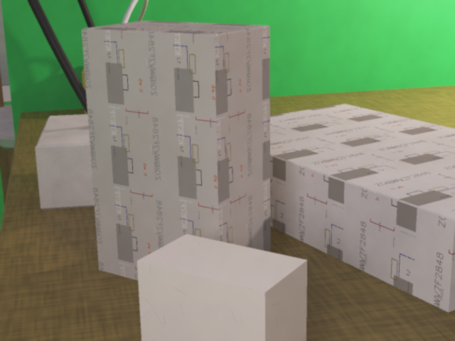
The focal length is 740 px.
Tell me the distance between the camera and the spot at (x=240, y=133). Roughly is fine. Answer: Measured from the camera, the spot at (x=240, y=133) is 44 centimeters away.
Does the spot at (x=334, y=210) appear deeper in the image than the box at (x=178, y=136)? Answer: yes
The spot at (x=311, y=91) closer than the spot at (x=265, y=210)? Answer: no
Could you estimate how far the spot at (x=112, y=70) is from the camera? Roughly is fine. Answer: The depth at the spot at (x=112, y=70) is 45 centimeters.
How much farther than the spot at (x=116, y=57) is the spot at (x=425, y=135) from the camera? Roughly is fine. Answer: The spot at (x=425, y=135) is farther from the camera than the spot at (x=116, y=57) by 16 centimeters.
